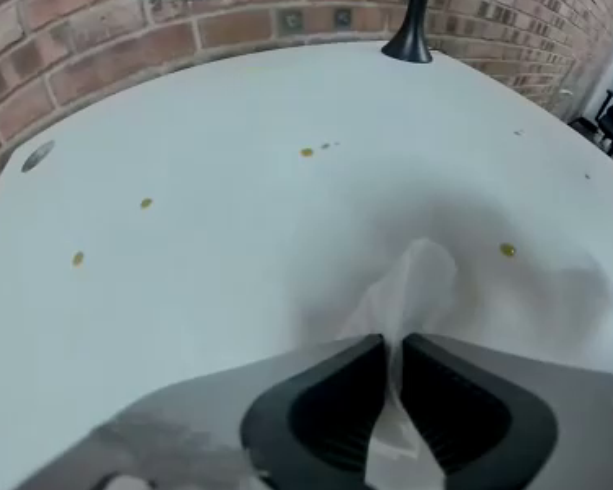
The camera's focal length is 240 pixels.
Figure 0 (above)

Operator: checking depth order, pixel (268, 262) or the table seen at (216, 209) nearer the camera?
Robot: pixel (268, 262)
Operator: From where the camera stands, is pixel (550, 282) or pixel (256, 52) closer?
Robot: pixel (550, 282)
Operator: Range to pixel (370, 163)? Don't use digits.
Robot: one hundred eighty-seven millimetres
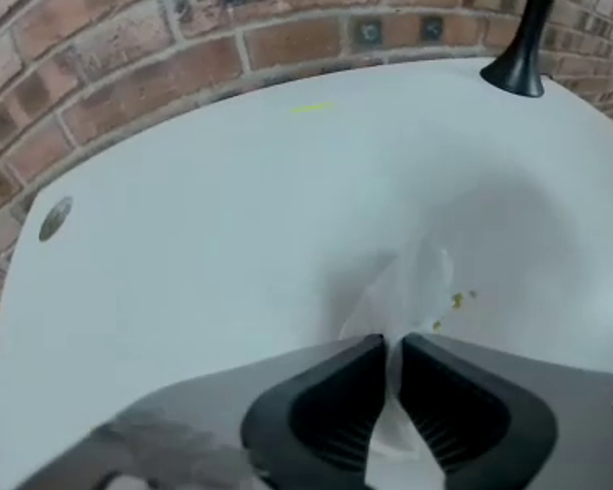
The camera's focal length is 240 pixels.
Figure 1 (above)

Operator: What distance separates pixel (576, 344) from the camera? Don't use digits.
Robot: eighty millimetres
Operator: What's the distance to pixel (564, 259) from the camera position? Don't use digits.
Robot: one hundred two millimetres
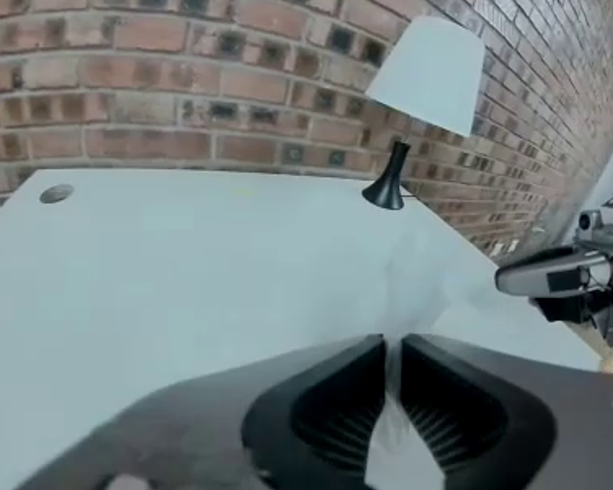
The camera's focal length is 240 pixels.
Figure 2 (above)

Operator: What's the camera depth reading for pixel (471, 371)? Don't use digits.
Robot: sixty-two millimetres
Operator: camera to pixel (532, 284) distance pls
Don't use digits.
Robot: one hundred sixty-three millimetres
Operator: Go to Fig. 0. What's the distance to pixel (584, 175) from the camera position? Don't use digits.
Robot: one hundred fifty-nine millimetres
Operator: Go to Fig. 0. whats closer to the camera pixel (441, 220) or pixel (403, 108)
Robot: pixel (441, 220)
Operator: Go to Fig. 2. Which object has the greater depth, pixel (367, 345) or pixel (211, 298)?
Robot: pixel (211, 298)
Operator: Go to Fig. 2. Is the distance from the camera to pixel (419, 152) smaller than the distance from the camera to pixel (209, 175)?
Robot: no
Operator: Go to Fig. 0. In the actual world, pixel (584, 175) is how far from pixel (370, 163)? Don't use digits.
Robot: two hundred sixty-five millimetres
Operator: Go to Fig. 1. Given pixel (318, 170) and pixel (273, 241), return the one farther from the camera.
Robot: pixel (318, 170)
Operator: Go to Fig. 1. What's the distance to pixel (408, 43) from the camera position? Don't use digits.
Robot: two hundred fifty-one millimetres
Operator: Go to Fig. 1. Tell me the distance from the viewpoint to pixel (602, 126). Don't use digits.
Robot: one hundred forty-five millimetres
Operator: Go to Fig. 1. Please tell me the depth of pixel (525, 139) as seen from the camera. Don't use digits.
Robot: one hundred fifty-eight millimetres
